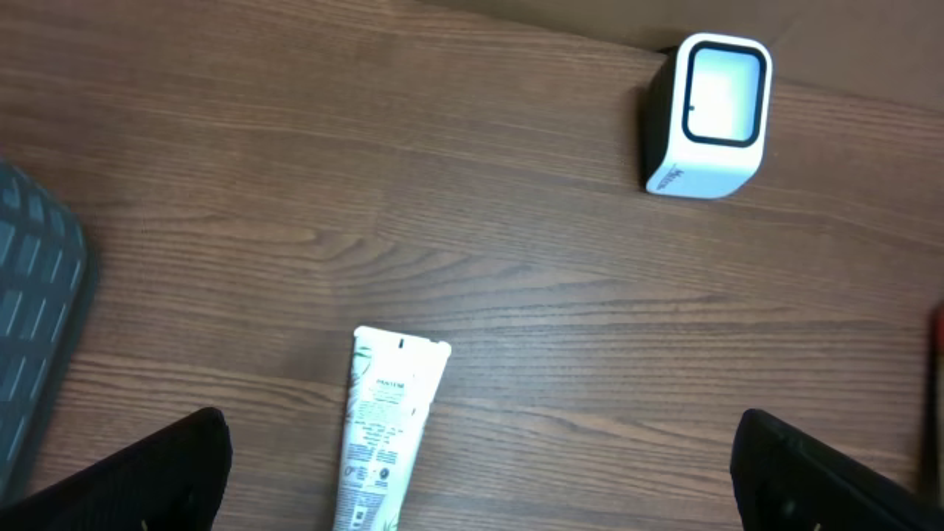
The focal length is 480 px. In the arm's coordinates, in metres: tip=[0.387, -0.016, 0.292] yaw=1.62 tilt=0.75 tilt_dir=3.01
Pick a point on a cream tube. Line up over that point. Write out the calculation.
Cream tube: at (398, 363)
Going straight down, the gripper lands at: (413, 411)
Gap right in the image: about -0.012 m
Gap up in the image: about 0.036 m
Image right, in the arm's axes = (cos(yaw), sin(yaw)) = (cos(1.62), sin(1.62)) = (-0.049, 0.999)
Image up, in the arm's axes = (-sin(yaw), cos(yaw)) = (-0.999, -0.049)
Move = gap right * image right + gap up * image up = -0.012 * (-0.049, 0.999) + 0.036 * (-0.999, -0.049) = (-0.035, -0.014) m
Target = tip + move = (0.387, -0.016) + (-0.035, -0.014) = (0.352, -0.030) m
Distance to move = sqrt((-0.035)^2 + (-0.014)^2) = 0.038 m
Already lined up (within 0.02 m)? 0.038 >= 0.02, so no
